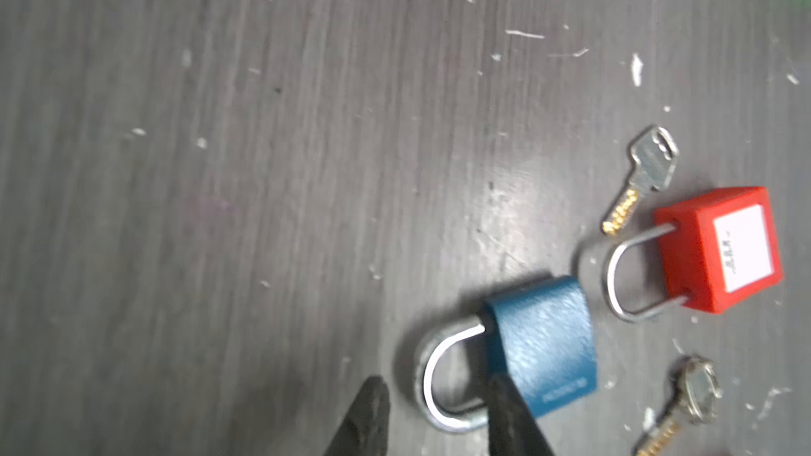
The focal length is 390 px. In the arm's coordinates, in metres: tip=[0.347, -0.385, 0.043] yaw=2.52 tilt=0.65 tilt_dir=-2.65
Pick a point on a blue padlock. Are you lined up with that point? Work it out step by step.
Blue padlock: pixel (535, 322)
Going straight down, the gripper lands at: (402, 361)
Gap right in the picture ≈ 0.040 m
Gap up in the picture ≈ 0.011 m
Picture right, in the arm's axes = (cos(yaw), sin(yaw)) = (cos(2.52), sin(2.52)) = (-0.813, 0.582)
Picture up, in the arm's axes = (-sin(yaw), cos(yaw)) = (-0.582, -0.813)
Move = gap right × picture right + gap up × picture up = 0.040 × (-0.813, 0.582) + 0.011 × (-0.582, -0.813) = (-0.039, 0.014) m
Target = tip + move = (0.347, -0.385) + (-0.039, 0.014) = (0.308, -0.371) m
Distance to move = √((-0.039)² + 0.014²) = 0.041 m
Lined up (within 0.02 m)? 0.041 ≥ 0.02, so no
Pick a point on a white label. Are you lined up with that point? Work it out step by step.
White label: pixel (740, 228)
Going straight down, the gripper lands at: (402, 361)
Gap right in the picture ≈ 0.135 m
Gap up in the picture ≈ 0.039 m
Picture right, in the arm's axes = (cos(yaw), sin(yaw)) = (cos(2.52), sin(2.52)) = (-0.813, 0.582)
Picture up, in the arm's axes = (-sin(yaw), cos(yaw)) = (-0.582, -0.813)
Move = gap right × picture right + gap up × picture up = 0.135 × (-0.813, 0.582) + 0.039 × (-0.582, -0.813) = (-0.132, 0.047) m
Target = tip + move = (0.347, -0.385) + (-0.132, 0.047) = (0.215, -0.338) m
Distance to move = √((-0.132)² + 0.047²) = 0.140 m
Lined up (within 0.02 m)? 0.140 ≥ 0.02, so no
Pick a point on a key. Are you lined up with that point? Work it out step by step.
Key: pixel (655, 147)
Going straight down, the gripper lands at: (402, 361)
Gap right in the picture ≈ 0.112 m
Gap up in the picture ≈ 0.070 m
Picture right, in the arm's axes = (cos(yaw), sin(yaw)) = (cos(2.52), sin(2.52)) = (-0.813, 0.582)
Picture up, in the arm's axes = (-sin(yaw), cos(yaw)) = (-0.582, -0.813)
Move = gap right × picture right + gap up × picture up = 0.112 × (-0.813, 0.582) + 0.070 × (-0.582, -0.813) = (-0.132, 0.008) m
Target = tip + move = (0.347, -0.385) + (-0.132, 0.008) = (0.215, -0.377) m
Distance to move = √((-0.132)² + 0.008²) = 0.132 m
Lined up (within 0.02 m)? 0.132 ≥ 0.02, so no
